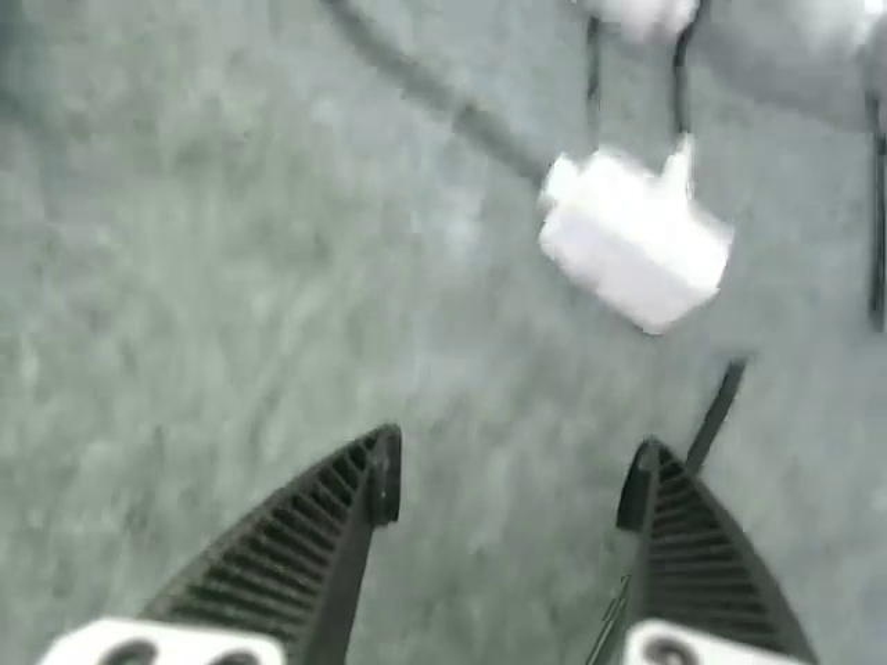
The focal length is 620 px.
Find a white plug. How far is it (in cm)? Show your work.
Position in the image: (627, 232)
Endpoints: (597, 152), (674, 324)
Span in the image = √((674 - 597)² + (324 - 152)²) = 188 px
Real span ≈ 5.7 cm
Depth = focal length · real span / span in the image = 620 · 5.7 / 188 = 18.8 cm
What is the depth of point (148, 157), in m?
0.16
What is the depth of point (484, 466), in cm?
16.6
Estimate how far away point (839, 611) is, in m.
0.19
